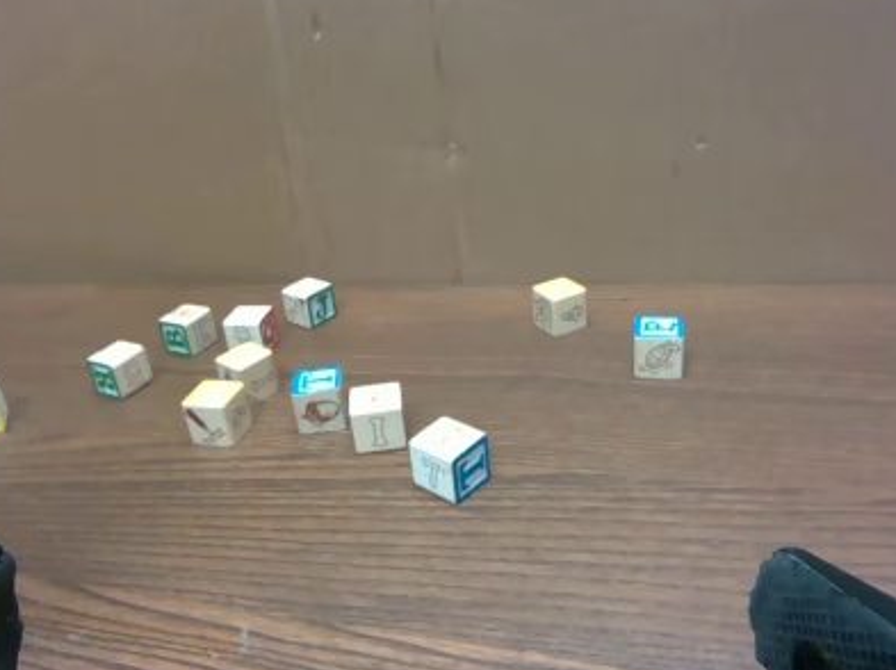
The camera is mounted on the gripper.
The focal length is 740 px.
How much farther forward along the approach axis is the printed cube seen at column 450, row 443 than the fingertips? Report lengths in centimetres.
about 25.5 cm

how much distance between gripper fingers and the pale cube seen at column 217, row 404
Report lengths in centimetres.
about 38.0 cm

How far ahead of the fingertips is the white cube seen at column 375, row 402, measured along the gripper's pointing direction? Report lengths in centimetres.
about 30.4 cm

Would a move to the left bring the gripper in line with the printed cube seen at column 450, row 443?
no

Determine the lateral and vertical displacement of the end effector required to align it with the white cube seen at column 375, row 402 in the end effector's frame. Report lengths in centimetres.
left: 1.8 cm, down: 15.9 cm

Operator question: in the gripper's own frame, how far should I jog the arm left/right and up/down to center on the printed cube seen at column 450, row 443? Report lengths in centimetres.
right: 2.4 cm, down: 15.4 cm

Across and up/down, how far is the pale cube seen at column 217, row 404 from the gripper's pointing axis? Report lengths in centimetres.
left: 11.6 cm, down: 17.0 cm

